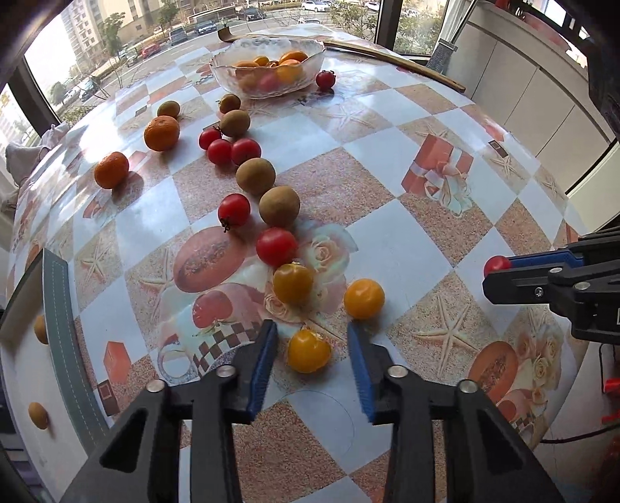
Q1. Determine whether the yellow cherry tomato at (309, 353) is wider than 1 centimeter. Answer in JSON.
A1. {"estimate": true}

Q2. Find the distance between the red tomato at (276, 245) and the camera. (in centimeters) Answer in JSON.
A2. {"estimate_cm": 13}

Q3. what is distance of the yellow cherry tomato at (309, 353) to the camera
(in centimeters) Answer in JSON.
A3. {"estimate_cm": 11}

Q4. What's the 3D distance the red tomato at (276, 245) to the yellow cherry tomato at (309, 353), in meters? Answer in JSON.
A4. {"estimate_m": 0.06}

